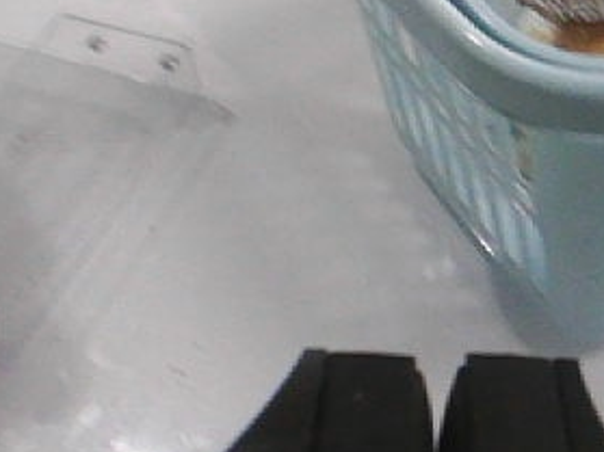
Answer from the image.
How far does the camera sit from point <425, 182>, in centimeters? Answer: Approximately 51.7 centimeters
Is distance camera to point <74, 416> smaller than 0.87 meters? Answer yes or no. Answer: Yes
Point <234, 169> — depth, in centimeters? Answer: Approximately 54.5 centimeters
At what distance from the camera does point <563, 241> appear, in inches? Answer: Approximately 14.8 inches
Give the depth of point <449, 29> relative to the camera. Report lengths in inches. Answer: Approximately 12.1 inches
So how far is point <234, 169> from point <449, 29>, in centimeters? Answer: Approximately 25.1 centimeters
